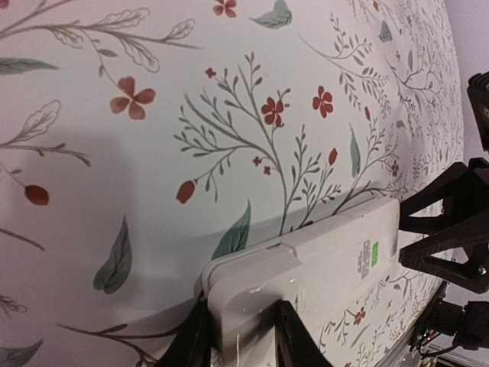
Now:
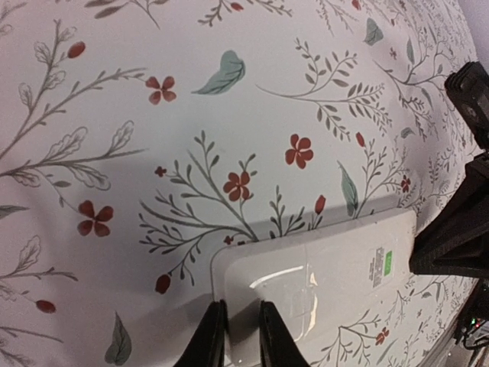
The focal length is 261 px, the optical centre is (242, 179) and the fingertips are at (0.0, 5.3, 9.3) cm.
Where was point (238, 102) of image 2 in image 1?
[283, 42]
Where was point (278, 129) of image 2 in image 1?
[310, 77]
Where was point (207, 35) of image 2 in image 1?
out of view
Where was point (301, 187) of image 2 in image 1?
[321, 134]
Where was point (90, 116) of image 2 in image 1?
[155, 3]
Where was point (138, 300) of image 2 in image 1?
[154, 206]
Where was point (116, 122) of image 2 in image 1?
[179, 16]
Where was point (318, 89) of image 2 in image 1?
[342, 58]
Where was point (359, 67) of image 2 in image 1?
[372, 55]
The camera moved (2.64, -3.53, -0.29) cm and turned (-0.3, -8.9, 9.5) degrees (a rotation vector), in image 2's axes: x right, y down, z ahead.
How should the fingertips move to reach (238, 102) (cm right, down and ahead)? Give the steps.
In image 1: (283, 42)
Lens distortion: too large to triangulate
Depth by eye ≈ 10.8 cm
Right of the camera = (x − centre x) × depth / focal length = (238 − 242) × 10.8 / 261 = -0.2 cm
Down from the camera = (y − centre y) × depth / focal length = (102 − 179) × 10.8 / 261 = -3.2 cm
Offset = (right, down, depth) − fingertips = (-0.2, -3.2, 10.8) − (0.0, 5.3, 9.3) = (-0.2, -8.5, 1.5) cm
If I closed now, would that point be between the fingertips? no
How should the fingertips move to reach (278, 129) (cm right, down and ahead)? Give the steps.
In image 1: (310, 77)
Lens distortion: too large to triangulate
Depth by eye ≈ 11.6 cm
Right of the camera = (x − centre x) × depth / focal length = (278 − 242) × 11.6 / 261 = 1.6 cm
Down from the camera = (y − centre y) × depth / focal length = (129 − 179) × 11.6 / 261 = -2.2 cm
Offset = (right, down, depth) − fingertips = (1.6, -2.2, 11.6) − (0.0, 5.3, 9.3) = (1.6, -7.5, 2.3) cm
If I closed now, would that point be between the fingertips? no
